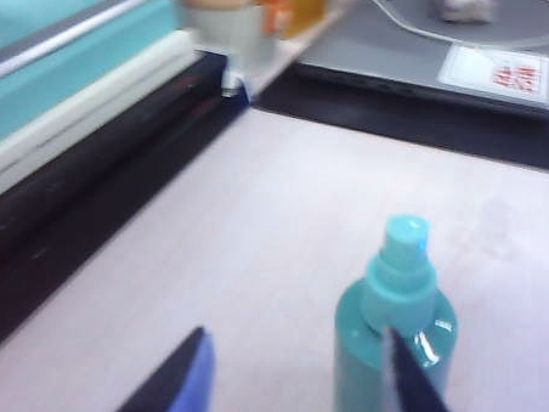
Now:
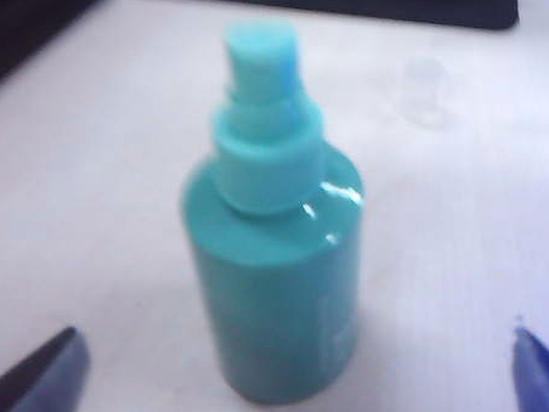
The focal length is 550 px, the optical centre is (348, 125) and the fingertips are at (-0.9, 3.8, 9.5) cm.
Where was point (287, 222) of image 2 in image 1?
[406, 342]
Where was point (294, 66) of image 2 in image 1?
[424, 246]
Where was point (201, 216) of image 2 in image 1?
[350, 331]
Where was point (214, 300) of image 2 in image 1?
[348, 389]
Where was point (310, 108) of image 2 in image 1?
[431, 271]
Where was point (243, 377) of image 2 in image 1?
out of view
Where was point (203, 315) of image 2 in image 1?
[332, 398]
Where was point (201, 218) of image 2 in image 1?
[350, 332]
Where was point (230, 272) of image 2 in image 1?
[366, 372]
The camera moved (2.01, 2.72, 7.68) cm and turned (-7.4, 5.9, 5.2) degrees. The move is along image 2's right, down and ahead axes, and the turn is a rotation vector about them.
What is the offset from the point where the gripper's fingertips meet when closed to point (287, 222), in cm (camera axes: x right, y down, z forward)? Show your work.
In image 1: (406, 342)
Lens distortion: small
Corrected for the turn = (406, 342) rotated by (7.4, -5.9, -5.2) degrees = (363, 259)
Parallax in x = 363 - 287 = 76 px
Pixels from centre = 363 - 348 = 15 px
Depth = (focal length × move right - pixels from centre × move ahead) / parallax = (550 × 2.01 - 15 × 7.68) / 76 = (1105.5 - 115.2) / 76 = 990.3 / 76 = 13.0 cm
Right of the camera = (x - centre x) × depth / focal length = (287 - 348) × 13.0 / 550 = -1.4 cm
Down from the camera = (y - centre y) × depth / focal length = (222 - 125) × 13.0 / 550 = 2.3 cm
Offset = (right, down, depth) - fingertips = (-1.4, 2.3, 13.0) - (-0.9, 3.8, 9.5) = (-0.5, -1.5, 3.5) cm
Between the fingers? no
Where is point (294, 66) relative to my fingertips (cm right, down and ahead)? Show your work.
In image 1: (424, 246)
Lens distortion: small
Corrected for the turn = (424, 246) rotated by (7.4, -5.9, -5.2) degrees = (373, 168)
Parallax in y = 168 - 66 = 102 px
Pixels from centre = 168 - 125 = 43 px
Depth = (focal length × move down - pixels from centre × move ahead) / parallax = (550 × 2.72 - 43 × 7.68) / 102 = (1496 - 330.24) / 102 = 1165.76 / 102 = 11.4 cm
Right of the camera = (x - centre x) × depth / focal length = (294 - 348) × 11.4 / 550 = -1.1 cm
Down from the camera = (y - centre y) × depth / focal length = (66 - 125) × 11.4 / 550 = -1.2 cm
Offset = (right, down, depth) - fingertips = (-1.1, -1.2, 11.4) - (-0.9, 3.8, 9.5) = (-0.2, -5.0, 1.9) cm
Between the fingers? no
